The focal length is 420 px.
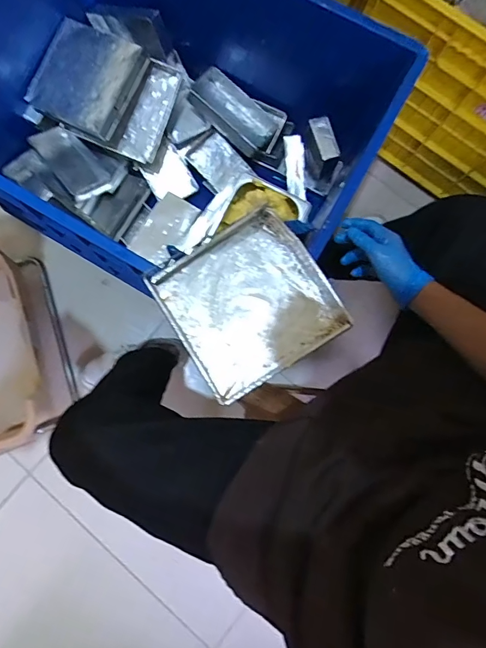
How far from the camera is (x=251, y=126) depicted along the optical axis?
1.053 metres

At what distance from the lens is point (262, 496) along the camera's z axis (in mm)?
534

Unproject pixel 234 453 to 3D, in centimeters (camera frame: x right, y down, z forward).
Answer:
(-1.3, 16.8, 56.7)

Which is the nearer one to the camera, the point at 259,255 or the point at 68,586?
the point at 259,255

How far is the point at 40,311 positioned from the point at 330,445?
0.818 meters

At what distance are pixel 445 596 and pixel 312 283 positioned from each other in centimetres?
45.7

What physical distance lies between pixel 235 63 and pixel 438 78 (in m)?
0.452

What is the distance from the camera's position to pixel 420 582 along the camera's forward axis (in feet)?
0.935

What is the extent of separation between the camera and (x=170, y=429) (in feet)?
1.923

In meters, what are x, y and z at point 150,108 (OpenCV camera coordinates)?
(-0.227, -0.529, 0.987)

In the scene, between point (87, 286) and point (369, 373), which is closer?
point (369, 373)

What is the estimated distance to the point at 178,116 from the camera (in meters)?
1.029

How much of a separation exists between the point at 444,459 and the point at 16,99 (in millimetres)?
1082

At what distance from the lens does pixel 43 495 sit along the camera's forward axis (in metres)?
0.990

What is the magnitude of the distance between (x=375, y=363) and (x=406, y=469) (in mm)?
165

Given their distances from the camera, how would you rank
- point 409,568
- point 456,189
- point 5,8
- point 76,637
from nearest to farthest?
point 409,568, point 5,8, point 76,637, point 456,189

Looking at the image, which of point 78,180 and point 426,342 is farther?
point 78,180

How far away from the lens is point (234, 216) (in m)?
0.937

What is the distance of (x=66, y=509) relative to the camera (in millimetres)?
1004

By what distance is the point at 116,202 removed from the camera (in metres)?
1.034

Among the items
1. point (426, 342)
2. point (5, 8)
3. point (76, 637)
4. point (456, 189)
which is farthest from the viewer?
point (456, 189)

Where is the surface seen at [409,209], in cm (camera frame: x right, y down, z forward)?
(45.6, -31.8, 118.5)

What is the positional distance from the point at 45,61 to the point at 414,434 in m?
1.101
